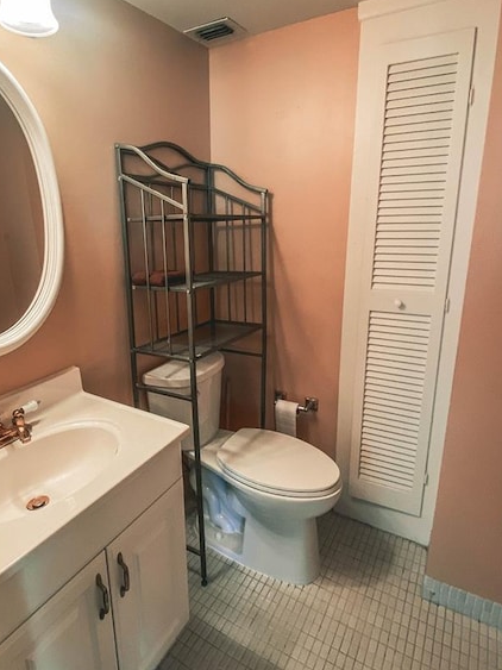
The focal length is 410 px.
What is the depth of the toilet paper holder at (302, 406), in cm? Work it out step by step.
Endpoints: (274, 399), (318, 408)
Actual size ≈ 21.7 cm
Size in pixels = sqrt((318 - 274)^2 + (408 - 399)^2) = 45 px
Distance = focal length * actual size / size in pixels = 410 * 21.7 / 45 = 197.7 cm
